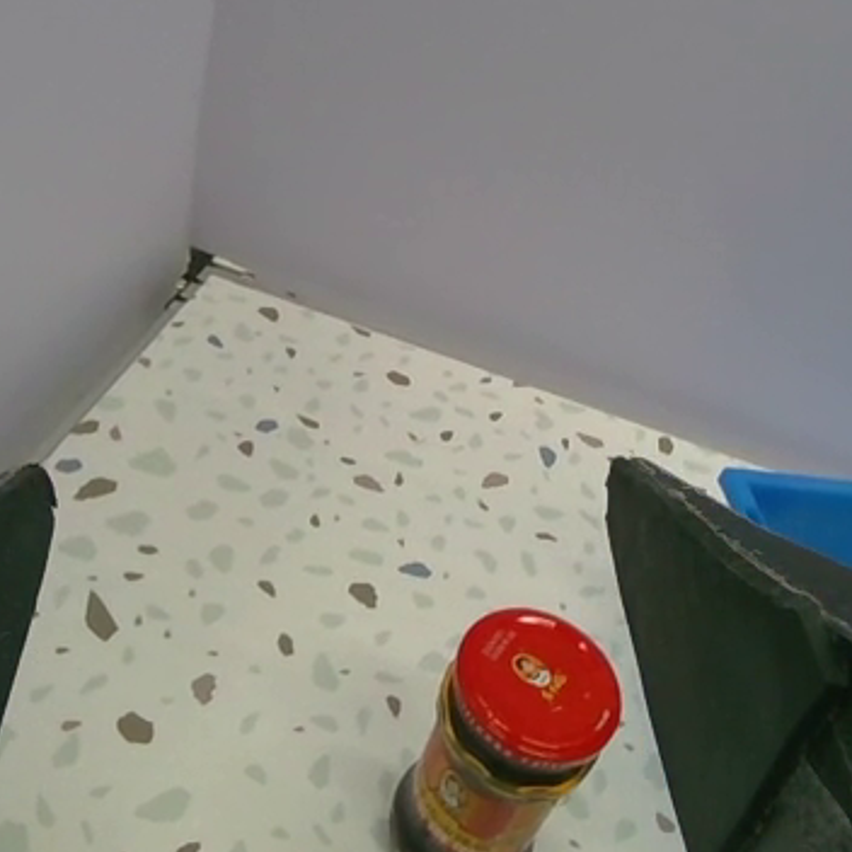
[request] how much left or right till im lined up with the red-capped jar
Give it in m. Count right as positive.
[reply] +0.064
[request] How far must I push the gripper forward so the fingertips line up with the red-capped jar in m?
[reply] 0.052
